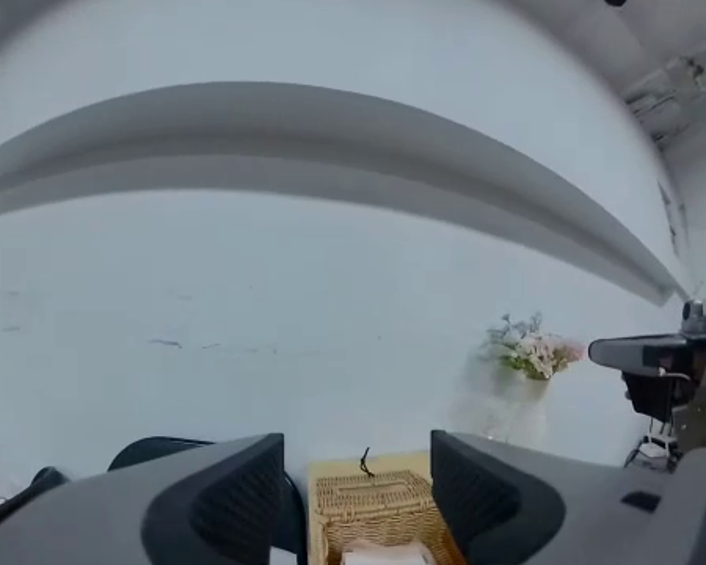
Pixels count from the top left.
1. distance from camera to pixel (x=512, y=151)? In centimetres, please.
about 47.8 cm
2. Which is the more faraway one, pixel (x=565, y=391) or pixel (x=336, y=440)?
pixel (x=565, y=391)
3. Does pixel (x=482, y=341) appear closer to the camera than pixel (x=300, y=327) in this picture? Yes or no?
no
4. Could you work out the distance between pixel (x=402, y=281) and pixel (x=488, y=298)? In centimetres, please.
about 25.4 cm
5. Please report the distance between the lens and pixel (x=402, y=281). In centimetres, please.
about 53.6 cm
